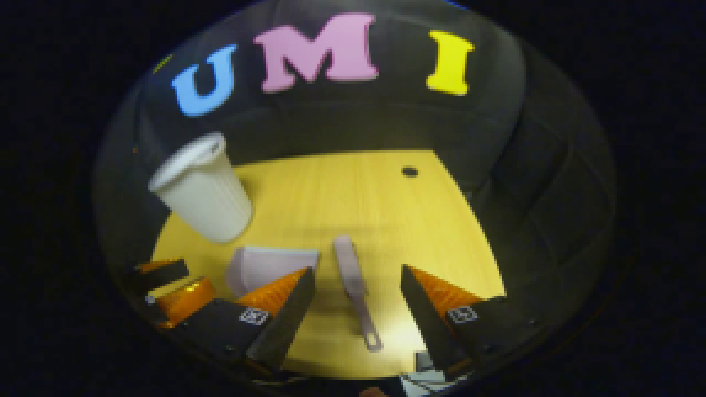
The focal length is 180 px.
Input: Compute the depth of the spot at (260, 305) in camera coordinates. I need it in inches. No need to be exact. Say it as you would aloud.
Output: three inches
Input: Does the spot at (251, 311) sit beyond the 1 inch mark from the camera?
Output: yes
